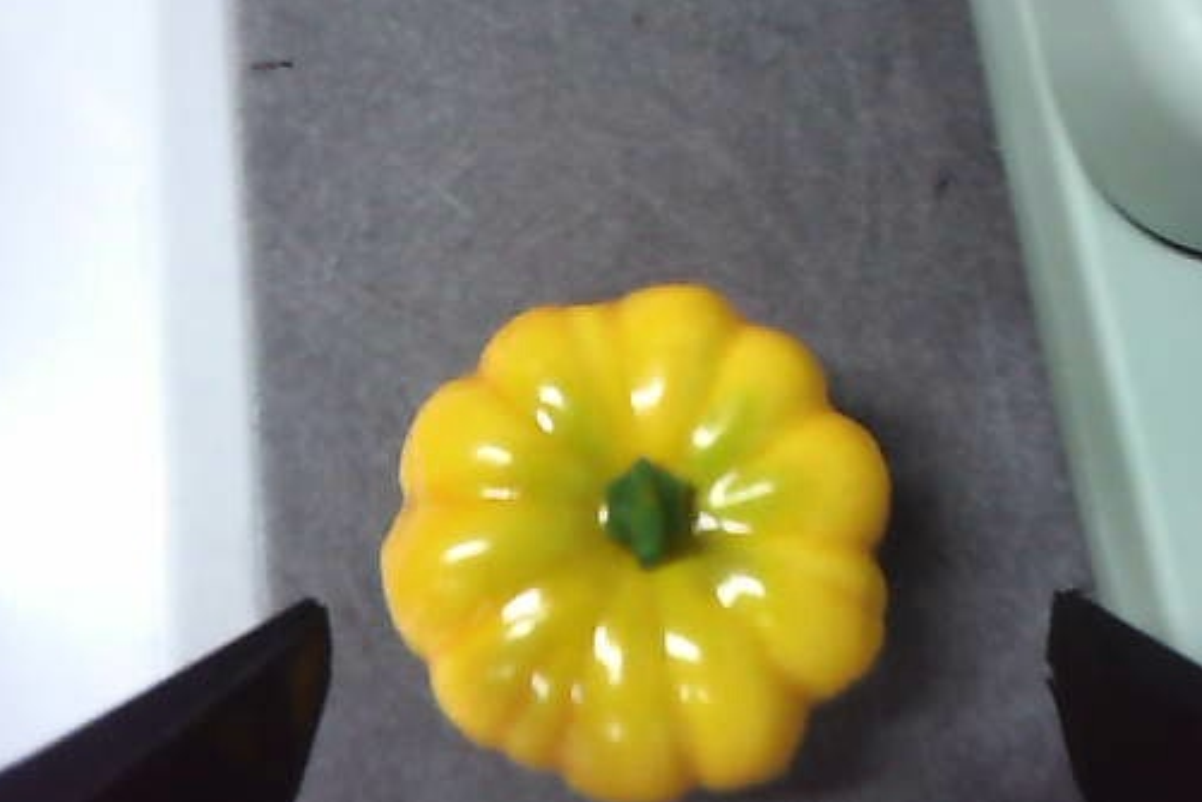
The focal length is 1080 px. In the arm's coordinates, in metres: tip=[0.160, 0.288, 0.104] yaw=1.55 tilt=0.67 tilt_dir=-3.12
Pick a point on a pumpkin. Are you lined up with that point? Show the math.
Pumpkin: pixel (639, 543)
Going straight down, the gripper lands at: (700, 646)
Offset right in the image ~ -0.009 m
Offset up in the image ~ 0.014 m
Image right, in the arm's axes = (cos(yaw), sin(yaw)) = (cos(1.55), sin(1.55)) = (0.021, 1.000)
Image up, in the arm's axes = (-sin(yaw), cos(yaw)) = (-1.000, 0.021)
Move = offset right * image right + offset up * image up = -0.009 * (0.021, 1.000) + 0.014 * (-1.000, 0.021) = (-0.014, -0.009) m
Target = tip + move = (0.160, 0.288) + (-0.014, -0.009) = (0.146, 0.279) m
Length of the move = sqrt((-0.014)**2 + (-0.009)**2) = 0.017 m
Lined up (within 0.02 m)? 0.017 < 0.02, so yes
